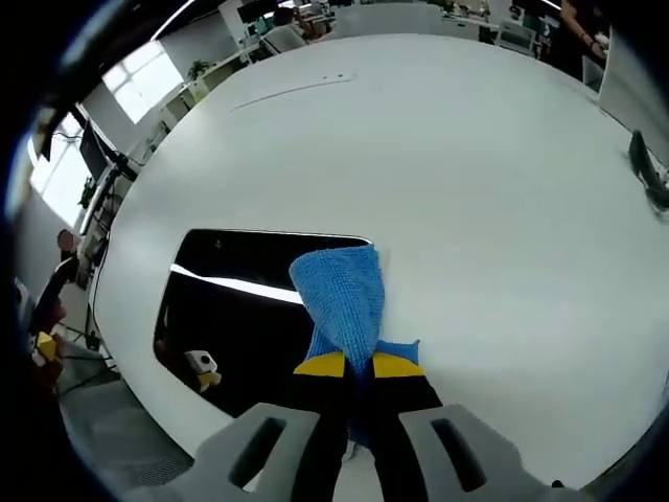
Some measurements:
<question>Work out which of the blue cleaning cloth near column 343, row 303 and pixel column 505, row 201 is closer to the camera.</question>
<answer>blue cleaning cloth near column 343, row 303</answer>
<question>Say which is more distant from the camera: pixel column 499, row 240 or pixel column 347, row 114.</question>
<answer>pixel column 347, row 114</answer>
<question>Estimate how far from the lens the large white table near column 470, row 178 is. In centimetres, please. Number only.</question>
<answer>15.9</answer>
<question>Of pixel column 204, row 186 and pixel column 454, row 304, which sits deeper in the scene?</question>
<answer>pixel column 204, row 186</answer>
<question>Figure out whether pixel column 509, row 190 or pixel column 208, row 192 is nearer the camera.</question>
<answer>pixel column 509, row 190</answer>
